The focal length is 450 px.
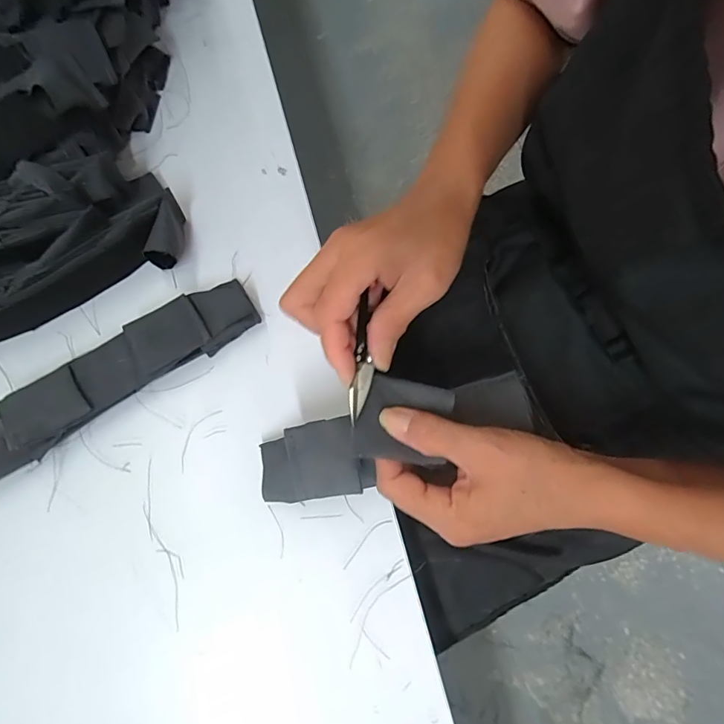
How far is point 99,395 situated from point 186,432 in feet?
0.22

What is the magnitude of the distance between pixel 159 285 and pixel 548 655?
1.13m

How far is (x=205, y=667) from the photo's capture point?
29.6 centimetres

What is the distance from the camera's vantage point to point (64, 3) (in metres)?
0.32

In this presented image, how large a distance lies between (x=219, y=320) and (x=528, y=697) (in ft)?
3.66

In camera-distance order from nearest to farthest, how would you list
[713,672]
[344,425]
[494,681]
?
[344,425], [494,681], [713,672]

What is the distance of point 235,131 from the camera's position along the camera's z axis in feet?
1.34

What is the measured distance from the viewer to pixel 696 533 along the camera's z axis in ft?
0.77

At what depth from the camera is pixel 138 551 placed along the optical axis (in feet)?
1.02

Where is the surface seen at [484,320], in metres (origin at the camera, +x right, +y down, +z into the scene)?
(0.091, -0.033, 0.340)

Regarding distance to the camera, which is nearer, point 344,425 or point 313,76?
point 344,425

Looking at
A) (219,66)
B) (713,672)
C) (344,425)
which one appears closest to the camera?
(344,425)

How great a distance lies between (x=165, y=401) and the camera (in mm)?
327

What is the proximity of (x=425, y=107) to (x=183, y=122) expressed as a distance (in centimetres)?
125.0

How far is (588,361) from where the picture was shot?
12.40 inches

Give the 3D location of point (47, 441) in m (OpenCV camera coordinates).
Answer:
(-0.217, 0.054, 0.299)

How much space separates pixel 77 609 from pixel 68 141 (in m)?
0.34

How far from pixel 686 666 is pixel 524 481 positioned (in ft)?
4.26

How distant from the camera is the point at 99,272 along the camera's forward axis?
33.4 cm

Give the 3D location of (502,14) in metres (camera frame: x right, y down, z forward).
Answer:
(0.098, -0.243, 0.303)

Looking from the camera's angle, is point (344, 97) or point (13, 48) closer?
point (13, 48)

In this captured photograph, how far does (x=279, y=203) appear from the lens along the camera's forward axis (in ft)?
1.30
